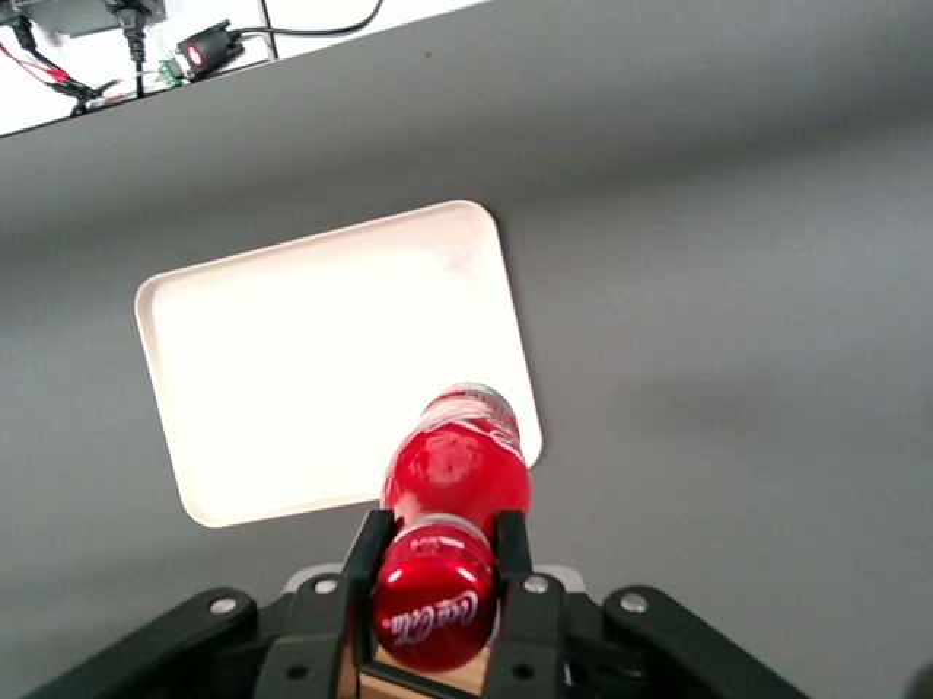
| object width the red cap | 1 inch |
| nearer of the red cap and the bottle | the red cap |
